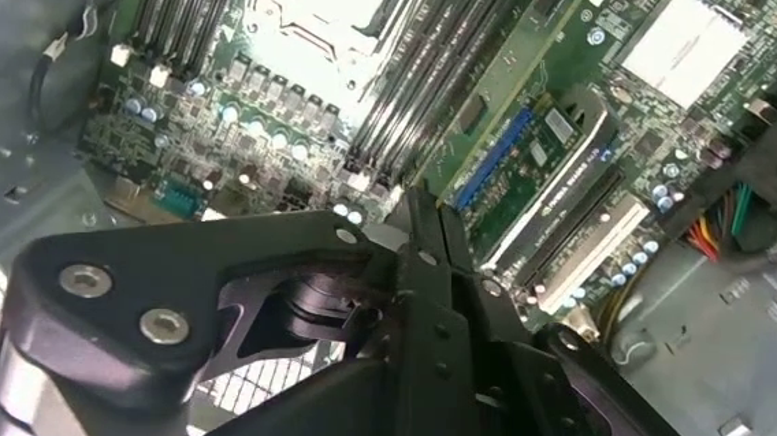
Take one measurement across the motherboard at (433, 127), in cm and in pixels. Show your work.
Physical size ≈ 35.6 cm
Edges: (86, 127), (739, 127)
Apparent size = 739 - 86 = 653 px
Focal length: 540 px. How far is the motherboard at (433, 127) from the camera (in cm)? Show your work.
Distance from the camera = focal length · physical size / apparent size = 540 · 35.6 / 653 = 29.4 cm
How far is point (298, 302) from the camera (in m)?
0.114
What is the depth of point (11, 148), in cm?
23.7
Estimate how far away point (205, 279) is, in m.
0.085
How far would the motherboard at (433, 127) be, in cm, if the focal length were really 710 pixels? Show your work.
Distance from the camera = focal length · physical size / apparent size = 710 · 35.6 / 653 = 38.7 cm
